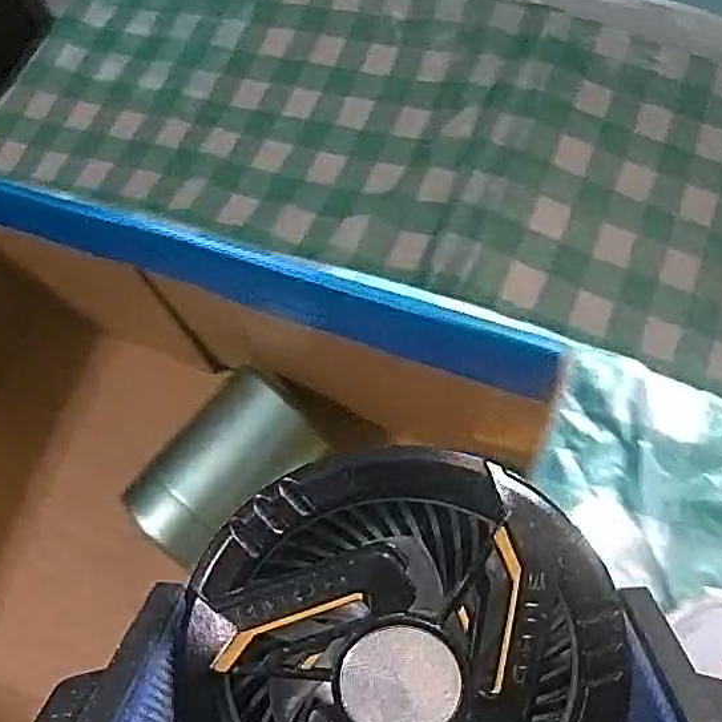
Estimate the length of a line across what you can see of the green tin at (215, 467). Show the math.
True span ≈ 6.4 cm
Endpoints: (140, 531), (295, 401)
Span in the image = √((295 − 140)² + (531 − 401)²) = 202 px
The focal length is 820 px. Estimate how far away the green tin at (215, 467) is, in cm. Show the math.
Distance from the camera = focal length × true span / span in the image = 820 × 6.4 / 202 = 26.0 cm
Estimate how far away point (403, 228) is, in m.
0.70
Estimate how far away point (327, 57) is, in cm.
79.1
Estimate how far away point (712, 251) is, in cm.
66.6
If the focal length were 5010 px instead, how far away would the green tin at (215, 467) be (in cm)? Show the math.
Distance from the camera = focal length × true span / span in the image = 5010 × 6.4 / 202 = 158.7 cm
